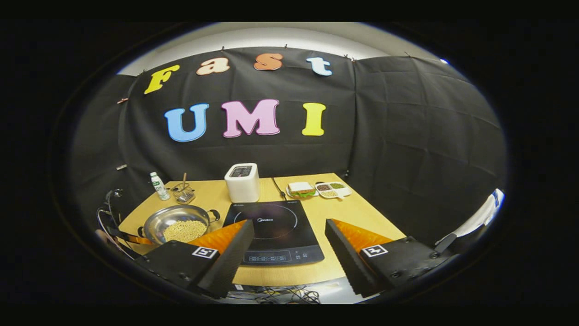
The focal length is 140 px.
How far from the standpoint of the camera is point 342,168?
1.099 meters

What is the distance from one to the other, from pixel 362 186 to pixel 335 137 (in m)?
0.507

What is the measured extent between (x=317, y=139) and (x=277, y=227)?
747mm

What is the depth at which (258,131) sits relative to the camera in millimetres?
845

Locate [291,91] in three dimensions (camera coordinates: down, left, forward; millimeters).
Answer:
(-532, -12, 790)

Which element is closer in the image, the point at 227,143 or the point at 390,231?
the point at 390,231

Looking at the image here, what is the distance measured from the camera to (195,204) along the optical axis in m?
0.521

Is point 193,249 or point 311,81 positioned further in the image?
point 311,81

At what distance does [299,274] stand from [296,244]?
0.098 m

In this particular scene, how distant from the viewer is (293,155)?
37.71 inches

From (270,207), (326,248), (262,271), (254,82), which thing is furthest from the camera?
(254,82)

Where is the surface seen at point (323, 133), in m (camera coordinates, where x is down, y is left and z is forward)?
(-0.236, -0.241, 0.950)

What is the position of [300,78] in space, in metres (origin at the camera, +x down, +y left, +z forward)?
(-0.661, -0.078, 0.763)

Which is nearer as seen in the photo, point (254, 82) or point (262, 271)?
point (262, 271)

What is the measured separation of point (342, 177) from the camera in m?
1.129

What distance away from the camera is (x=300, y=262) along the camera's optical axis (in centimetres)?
23.8

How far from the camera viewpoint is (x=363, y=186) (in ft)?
3.338

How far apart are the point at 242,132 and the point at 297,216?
2.175 ft

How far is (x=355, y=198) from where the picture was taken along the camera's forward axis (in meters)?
0.571

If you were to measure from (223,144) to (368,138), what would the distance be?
103.9 cm

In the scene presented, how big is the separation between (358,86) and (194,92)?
1248 mm

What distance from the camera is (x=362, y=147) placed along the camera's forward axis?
983 mm

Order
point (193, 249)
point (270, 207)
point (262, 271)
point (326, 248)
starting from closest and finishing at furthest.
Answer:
1. point (193, 249)
2. point (262, 271)
3. point (326, 248)
4. point (270, 207)
